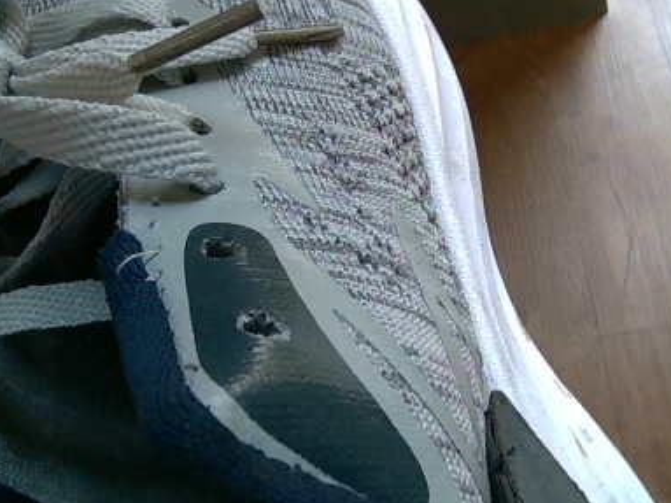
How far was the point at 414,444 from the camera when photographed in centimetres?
7.0

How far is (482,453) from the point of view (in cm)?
7.8

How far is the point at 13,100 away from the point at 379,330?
0.050 metres

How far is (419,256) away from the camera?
0.094 metres

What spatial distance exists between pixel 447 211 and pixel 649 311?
473 mm

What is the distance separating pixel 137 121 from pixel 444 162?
5.9 cm

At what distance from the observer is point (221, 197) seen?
8.5cm

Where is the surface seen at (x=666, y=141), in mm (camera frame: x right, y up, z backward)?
(286, 96, -576)

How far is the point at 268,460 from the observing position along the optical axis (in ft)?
0.201

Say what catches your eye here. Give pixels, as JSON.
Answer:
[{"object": "laces", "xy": [11, 93]}]

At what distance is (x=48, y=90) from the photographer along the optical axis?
93 mm

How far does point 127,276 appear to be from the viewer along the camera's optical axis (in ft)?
0.242

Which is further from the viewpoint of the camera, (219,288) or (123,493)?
(123,493)

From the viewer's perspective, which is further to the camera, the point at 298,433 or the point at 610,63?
the point at 610,63

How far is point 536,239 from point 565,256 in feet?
0.092

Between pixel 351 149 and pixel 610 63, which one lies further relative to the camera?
pixel 610 63

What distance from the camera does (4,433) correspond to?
0.109 m

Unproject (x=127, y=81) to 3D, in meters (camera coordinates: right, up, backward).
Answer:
(-0.027, 0.022, -0.094)
